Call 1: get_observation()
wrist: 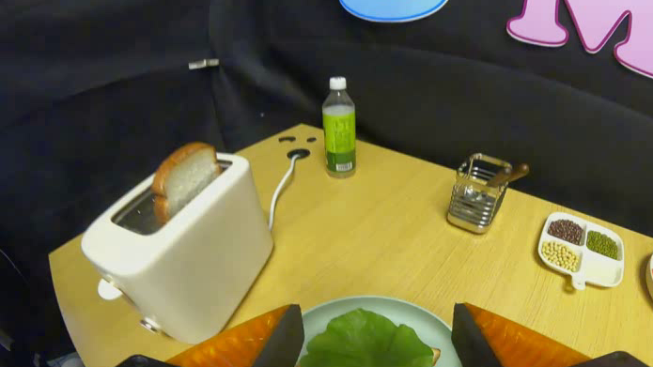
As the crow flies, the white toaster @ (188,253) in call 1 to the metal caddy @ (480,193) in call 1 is 15.1 in.
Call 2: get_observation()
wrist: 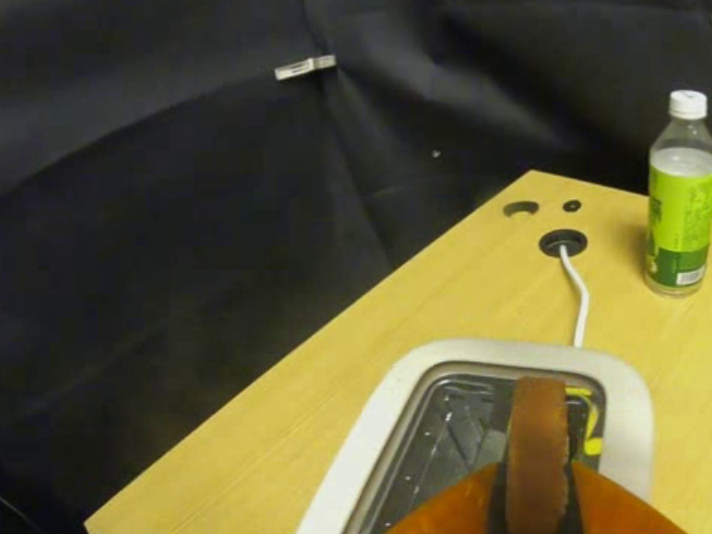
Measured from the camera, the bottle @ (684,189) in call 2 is 12.6 in away.
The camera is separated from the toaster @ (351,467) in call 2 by 7.1 in.
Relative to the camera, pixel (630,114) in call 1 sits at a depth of 13.0 in.
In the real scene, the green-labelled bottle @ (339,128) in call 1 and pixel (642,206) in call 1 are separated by 25.7 in, point to point.
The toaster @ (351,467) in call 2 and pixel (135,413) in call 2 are 28.9 in apart.
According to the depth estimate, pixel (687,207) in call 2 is 13.0 in from the camera.
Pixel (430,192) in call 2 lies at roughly 33.4 in from the camera.
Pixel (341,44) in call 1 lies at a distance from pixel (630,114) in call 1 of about 25.6 in.
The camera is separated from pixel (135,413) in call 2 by 30.1 in.
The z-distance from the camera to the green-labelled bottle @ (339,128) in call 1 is 21.8 in.
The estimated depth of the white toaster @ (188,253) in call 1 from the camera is 10.5 in.
